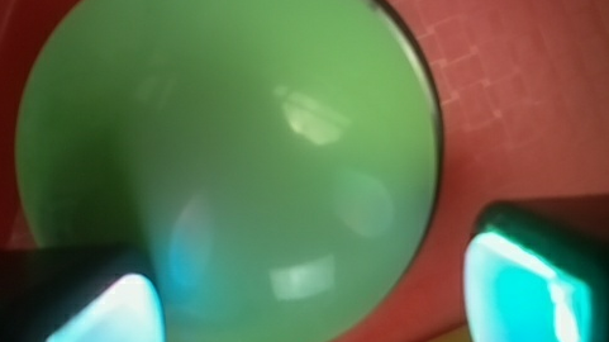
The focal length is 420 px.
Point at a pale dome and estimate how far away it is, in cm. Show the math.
Pixel: (231, 150)
Endpoints: (74, 8), (398, 280)
Apparent span = sqrt((398 - 74)^2 + (280 - 8)^2) = 423 px
Real span: about 6.7 cm
Depth = focal length * real span / apparent span = 420 * 6.7 / 423 = 6.7 cm
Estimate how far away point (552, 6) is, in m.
0.097
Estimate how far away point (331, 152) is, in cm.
6.5
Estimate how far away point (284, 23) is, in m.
0.063
